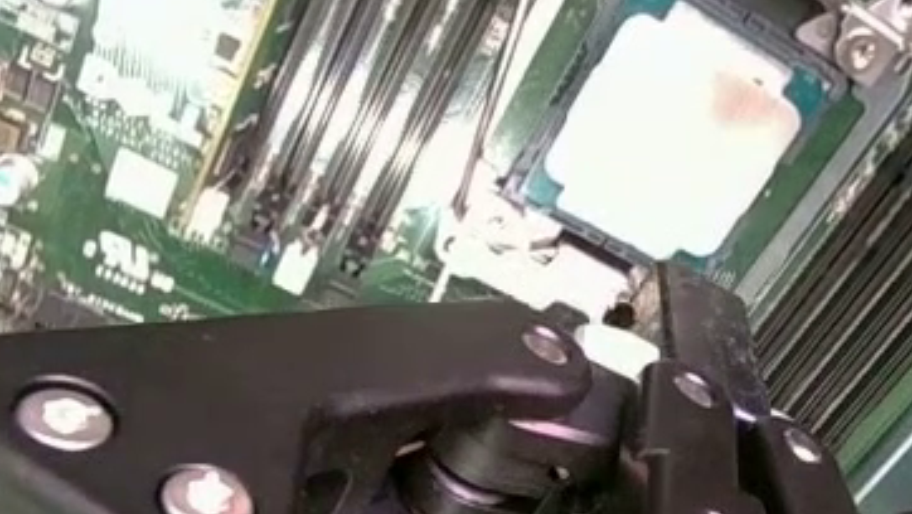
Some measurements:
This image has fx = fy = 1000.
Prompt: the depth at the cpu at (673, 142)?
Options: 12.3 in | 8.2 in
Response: 8.2 in

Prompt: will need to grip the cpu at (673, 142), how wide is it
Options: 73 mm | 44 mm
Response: 44 mm

